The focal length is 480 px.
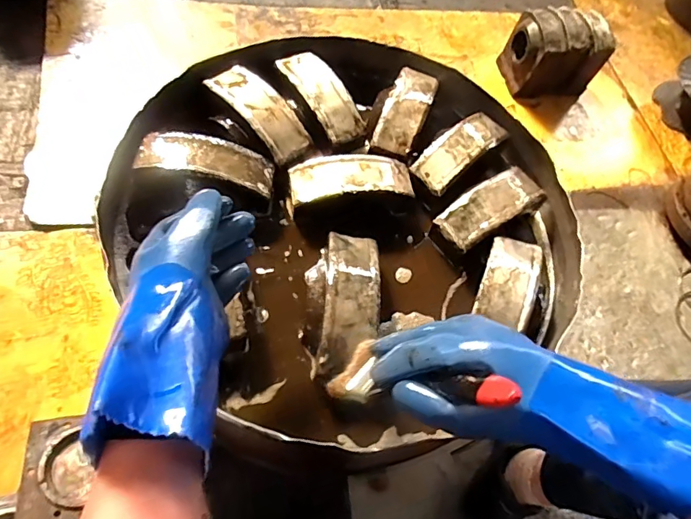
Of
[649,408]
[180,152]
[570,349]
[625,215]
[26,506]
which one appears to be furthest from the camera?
[625,215]

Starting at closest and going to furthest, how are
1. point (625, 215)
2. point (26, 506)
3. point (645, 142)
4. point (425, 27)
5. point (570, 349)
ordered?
point (26, 506) → point (570, 349) → point (625, 215) → point (645, 142) → point (425, 27)

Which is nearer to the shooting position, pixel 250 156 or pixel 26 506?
pixel 250 156

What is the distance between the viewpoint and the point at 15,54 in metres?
1.18

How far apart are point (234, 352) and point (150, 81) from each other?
0.95m

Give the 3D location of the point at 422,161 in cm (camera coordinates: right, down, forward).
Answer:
(10.5, -13.4, 66.0)

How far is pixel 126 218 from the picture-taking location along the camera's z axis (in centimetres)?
60.6

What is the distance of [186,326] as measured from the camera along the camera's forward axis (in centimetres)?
32.9

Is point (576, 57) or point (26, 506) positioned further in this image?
point (576, 57)

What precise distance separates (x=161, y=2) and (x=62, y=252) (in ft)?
2.52

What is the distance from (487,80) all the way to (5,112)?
1.22 meters

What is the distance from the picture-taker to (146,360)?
294 mm

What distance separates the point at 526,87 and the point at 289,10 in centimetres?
70.3

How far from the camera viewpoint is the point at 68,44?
1208 mm

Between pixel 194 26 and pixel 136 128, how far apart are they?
85.7cm

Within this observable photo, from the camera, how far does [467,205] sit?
2.053ft

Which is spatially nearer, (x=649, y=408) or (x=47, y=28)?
(x=649, y=408)

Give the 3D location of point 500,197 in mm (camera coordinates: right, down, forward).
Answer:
(202, -81, 631)

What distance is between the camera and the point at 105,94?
1169 millimetres

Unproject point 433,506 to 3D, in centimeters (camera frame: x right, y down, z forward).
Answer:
(14.7, 41.1, 80.9)

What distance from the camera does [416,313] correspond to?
0.60 metres

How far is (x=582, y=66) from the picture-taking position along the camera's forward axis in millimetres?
1255

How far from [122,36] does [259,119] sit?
873 mm
